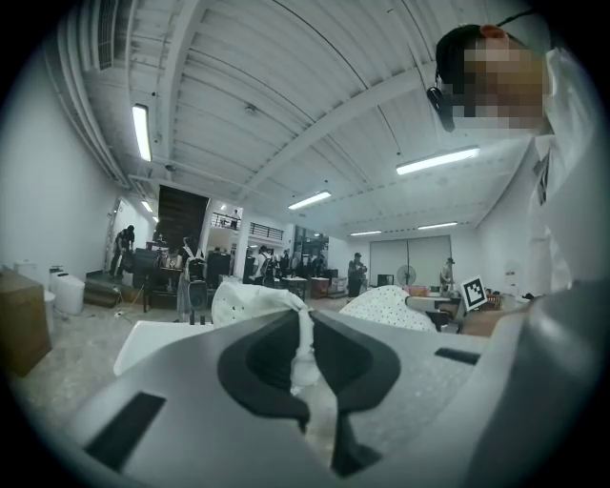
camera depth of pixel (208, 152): 199.0 cm
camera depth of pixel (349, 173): 248.2 cm
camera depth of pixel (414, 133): 135.7 cm
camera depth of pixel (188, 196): 319.6 cm
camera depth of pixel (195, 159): 210.4 cm
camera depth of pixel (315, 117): 142.1 cm
